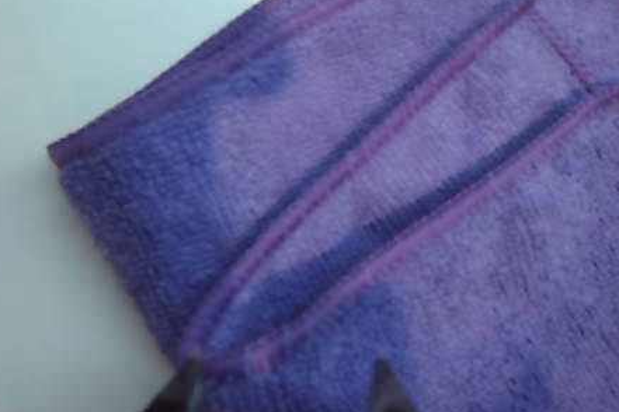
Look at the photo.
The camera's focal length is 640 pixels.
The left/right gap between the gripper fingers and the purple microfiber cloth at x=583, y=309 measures 6 centimetres right.
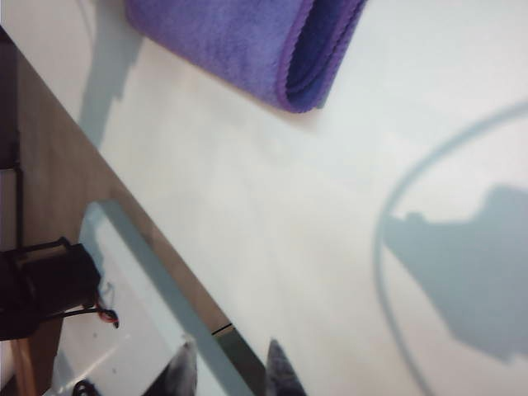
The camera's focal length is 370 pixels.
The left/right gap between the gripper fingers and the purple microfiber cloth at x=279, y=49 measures 1 centimetre right.
